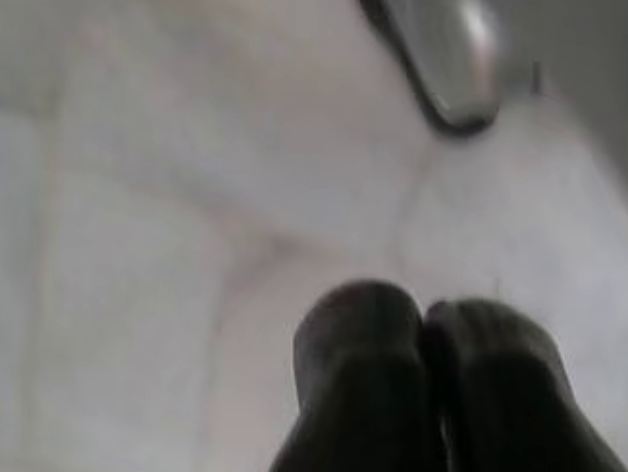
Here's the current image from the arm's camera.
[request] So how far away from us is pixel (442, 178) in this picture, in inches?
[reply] 23.1 inches.
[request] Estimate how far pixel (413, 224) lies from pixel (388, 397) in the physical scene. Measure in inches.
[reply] 20.9 inches.
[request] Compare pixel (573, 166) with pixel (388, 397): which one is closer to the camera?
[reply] Pixel (388, 397).
